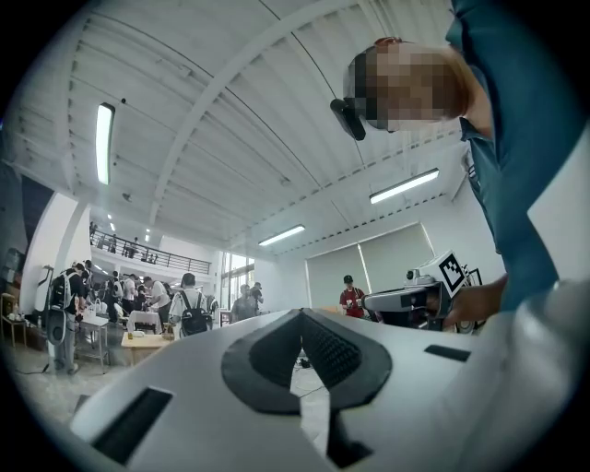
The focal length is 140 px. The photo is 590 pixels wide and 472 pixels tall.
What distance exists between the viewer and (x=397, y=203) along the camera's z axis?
269.3 cm

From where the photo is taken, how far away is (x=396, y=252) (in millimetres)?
3070

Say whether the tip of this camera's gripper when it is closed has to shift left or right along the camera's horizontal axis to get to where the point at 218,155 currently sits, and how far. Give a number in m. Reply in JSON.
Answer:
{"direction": "left", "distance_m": 0.956}

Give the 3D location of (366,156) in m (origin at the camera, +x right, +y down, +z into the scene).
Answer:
(0.934, -1.117, 1.619)

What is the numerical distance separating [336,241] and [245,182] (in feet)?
9.508

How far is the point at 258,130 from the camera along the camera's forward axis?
48.38 inches

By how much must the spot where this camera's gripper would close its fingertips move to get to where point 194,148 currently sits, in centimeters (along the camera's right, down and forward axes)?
(-121.8, -110.0, 112.7)

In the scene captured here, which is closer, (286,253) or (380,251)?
(380,251)

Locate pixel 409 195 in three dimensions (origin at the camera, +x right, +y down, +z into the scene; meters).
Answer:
(2.407, -0.913, 2.450)

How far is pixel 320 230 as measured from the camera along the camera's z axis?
3.512 metres

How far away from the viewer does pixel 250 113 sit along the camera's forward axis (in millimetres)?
1051

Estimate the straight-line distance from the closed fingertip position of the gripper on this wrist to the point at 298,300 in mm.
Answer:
4440

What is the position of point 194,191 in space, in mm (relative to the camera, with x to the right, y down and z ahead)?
(-1610, -732, 1812)

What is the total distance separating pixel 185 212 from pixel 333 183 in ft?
8.874

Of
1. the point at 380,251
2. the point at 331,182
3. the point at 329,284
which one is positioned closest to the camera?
the point at 331,182

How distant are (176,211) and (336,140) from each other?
2899 mm

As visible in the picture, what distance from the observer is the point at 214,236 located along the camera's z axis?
10.435 ft

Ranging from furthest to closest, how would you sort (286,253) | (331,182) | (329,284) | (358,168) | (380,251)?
1. (286,253)
2. (329,284)
3. (380,251)
4. (331,182)
5. (358,168)

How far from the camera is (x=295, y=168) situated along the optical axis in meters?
1.753

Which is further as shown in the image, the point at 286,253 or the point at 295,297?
the point at 286,253

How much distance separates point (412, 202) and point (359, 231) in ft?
4.974

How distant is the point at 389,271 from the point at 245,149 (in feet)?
12.614

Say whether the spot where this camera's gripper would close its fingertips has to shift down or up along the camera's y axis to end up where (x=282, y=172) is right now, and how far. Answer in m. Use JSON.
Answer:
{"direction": "up", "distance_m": 0.953}

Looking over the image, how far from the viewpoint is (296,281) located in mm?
4320

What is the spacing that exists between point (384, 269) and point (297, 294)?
263.8 centimetres

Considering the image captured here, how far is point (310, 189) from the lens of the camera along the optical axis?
7.072 feet

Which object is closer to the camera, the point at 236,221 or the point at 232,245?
the point at 236,221
